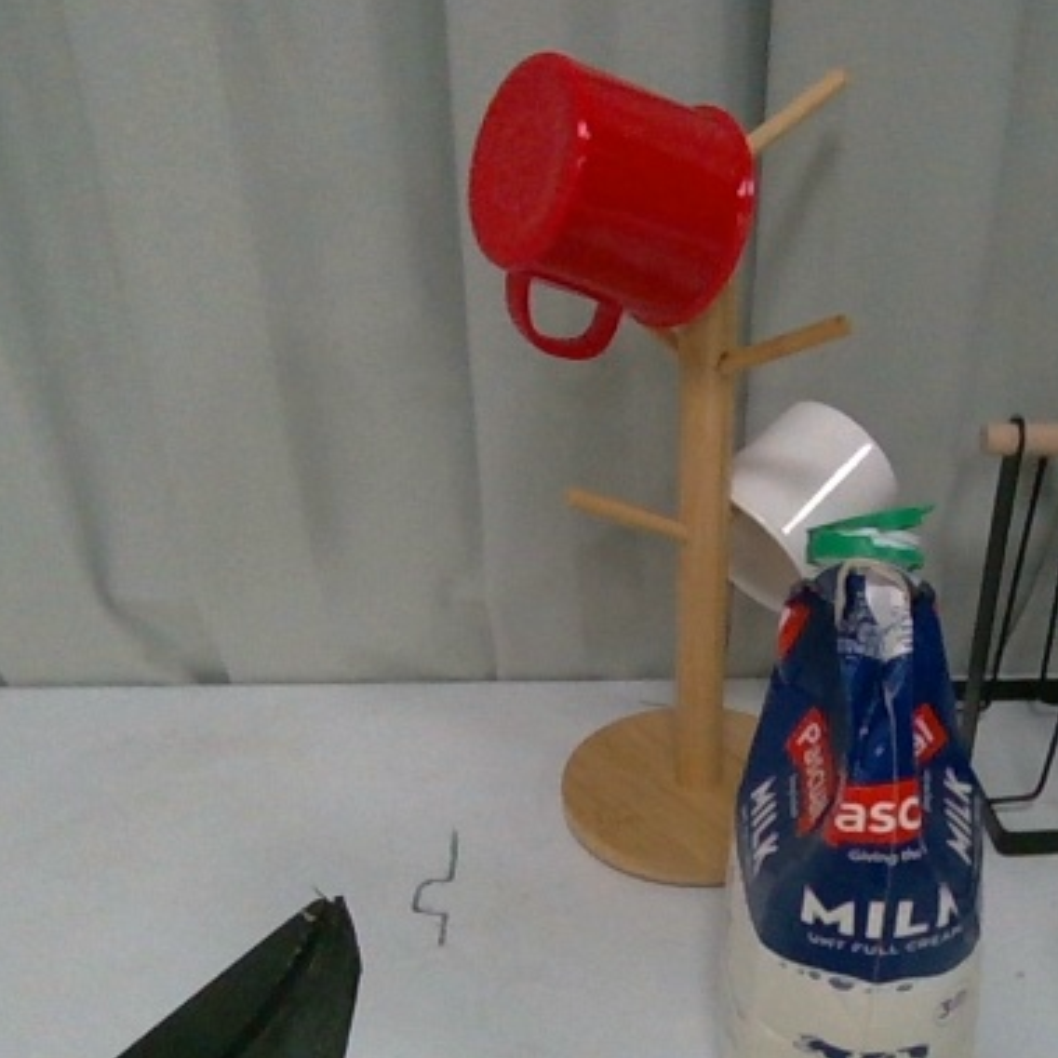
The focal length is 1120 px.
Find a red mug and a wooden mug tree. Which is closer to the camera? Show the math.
Red mug: pixel (612, 191), depth ≈ 33.2 cm
Wooden mug tree: pixel (649, 785), depth ≈ 51.6 cm
Compare the depths: 33.2 < 51.6
Closer: red mug
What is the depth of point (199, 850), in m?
0.49
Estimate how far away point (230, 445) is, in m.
0.50
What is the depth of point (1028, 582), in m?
0.57
